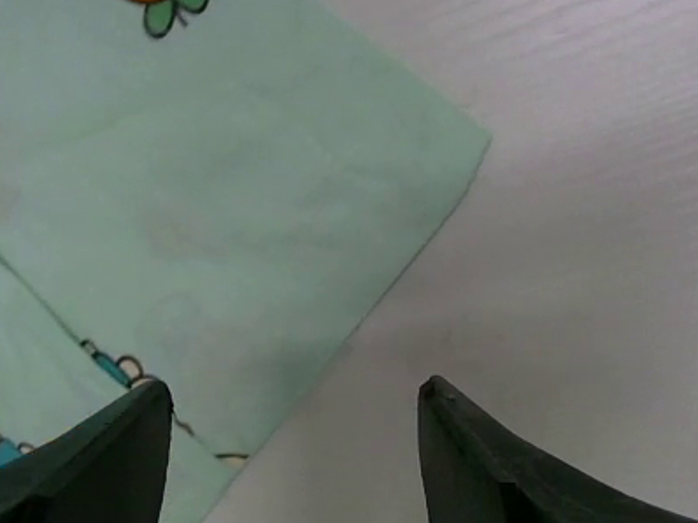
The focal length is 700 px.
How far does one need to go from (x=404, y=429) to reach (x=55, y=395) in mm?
121

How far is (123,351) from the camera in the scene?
0.215 meters

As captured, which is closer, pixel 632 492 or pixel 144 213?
pixel 632 492

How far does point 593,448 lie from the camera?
0.571ft

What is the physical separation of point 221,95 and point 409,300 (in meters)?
0.073

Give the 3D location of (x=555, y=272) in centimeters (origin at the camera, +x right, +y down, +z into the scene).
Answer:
(4.9, 0.3, 16.8)

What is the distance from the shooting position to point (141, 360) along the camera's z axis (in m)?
0.213

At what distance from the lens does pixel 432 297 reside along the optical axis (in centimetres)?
17.9

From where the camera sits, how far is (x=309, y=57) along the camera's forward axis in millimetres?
175

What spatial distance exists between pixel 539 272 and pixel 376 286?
0.041 metres

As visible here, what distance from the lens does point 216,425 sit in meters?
0.210

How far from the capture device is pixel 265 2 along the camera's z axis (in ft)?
0.574

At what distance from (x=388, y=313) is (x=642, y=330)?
0.202 ft

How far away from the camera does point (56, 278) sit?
217 mm

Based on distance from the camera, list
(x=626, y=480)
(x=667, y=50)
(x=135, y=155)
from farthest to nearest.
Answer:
(x=135, y=155)
(x=626, y=480)
(x=667, y=50)

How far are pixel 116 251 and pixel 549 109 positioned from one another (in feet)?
0.421

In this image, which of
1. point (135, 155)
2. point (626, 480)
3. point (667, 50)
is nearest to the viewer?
point (667, 50)

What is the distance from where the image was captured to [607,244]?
6.39 inches

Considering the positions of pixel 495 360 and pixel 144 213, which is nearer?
pixel 495 360

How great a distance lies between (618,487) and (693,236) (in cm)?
6.6

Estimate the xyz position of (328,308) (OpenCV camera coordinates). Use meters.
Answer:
(-0.006, 0.013, 0.189)

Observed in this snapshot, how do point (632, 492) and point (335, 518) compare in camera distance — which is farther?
point (335, 518)

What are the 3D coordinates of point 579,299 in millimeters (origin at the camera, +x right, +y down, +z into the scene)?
(55, 9, 167)
